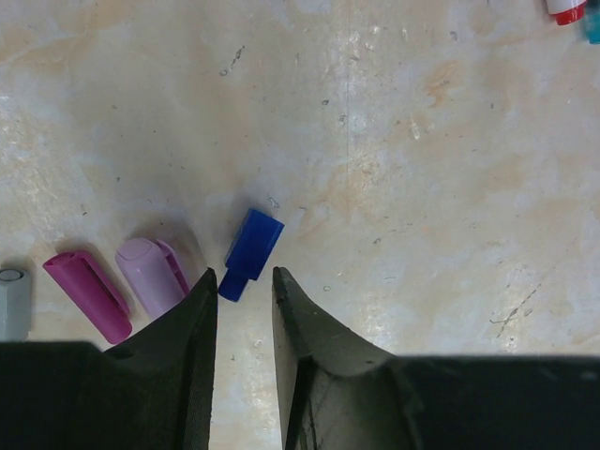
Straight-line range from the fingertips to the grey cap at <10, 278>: 86 millimetres.
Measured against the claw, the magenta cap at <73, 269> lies left.
